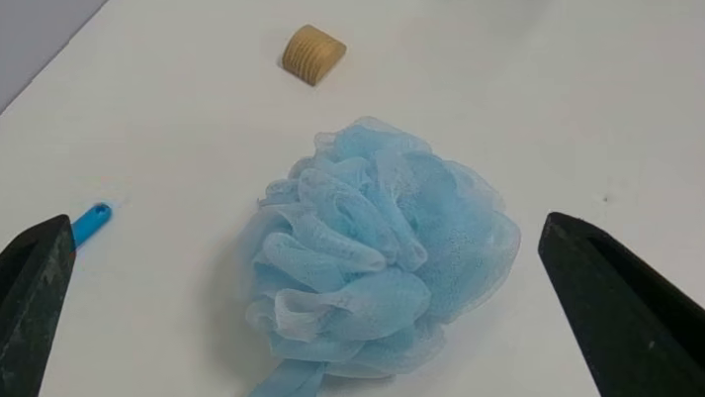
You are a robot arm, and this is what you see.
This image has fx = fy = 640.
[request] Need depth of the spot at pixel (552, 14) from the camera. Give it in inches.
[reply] 18.3 inches
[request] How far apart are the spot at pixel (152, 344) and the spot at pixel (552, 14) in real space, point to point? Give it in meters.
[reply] 0.344 meters
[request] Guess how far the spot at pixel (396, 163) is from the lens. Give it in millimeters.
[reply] 312 millimeters
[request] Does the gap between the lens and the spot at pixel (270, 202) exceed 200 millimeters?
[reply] Yes
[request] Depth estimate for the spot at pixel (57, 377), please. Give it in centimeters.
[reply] 37.4 centimeters
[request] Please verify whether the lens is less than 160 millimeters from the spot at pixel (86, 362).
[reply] No
